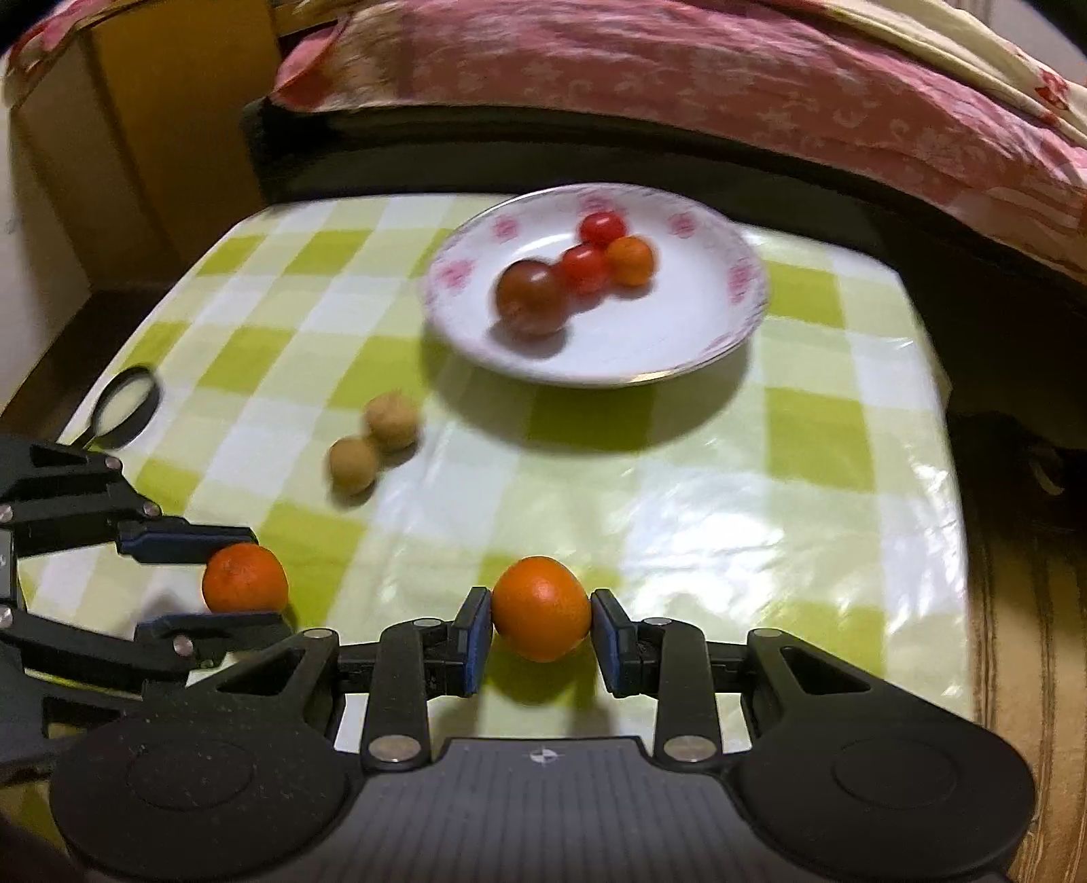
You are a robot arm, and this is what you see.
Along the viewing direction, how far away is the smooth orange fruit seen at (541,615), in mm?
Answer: 131 mm or so.
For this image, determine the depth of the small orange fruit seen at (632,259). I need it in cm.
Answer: Close to 25.6 cm.
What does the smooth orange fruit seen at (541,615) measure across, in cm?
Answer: 2.6 cm wide.
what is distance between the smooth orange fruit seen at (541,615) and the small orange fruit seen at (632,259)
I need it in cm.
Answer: About 20.7 cm, straight-line.
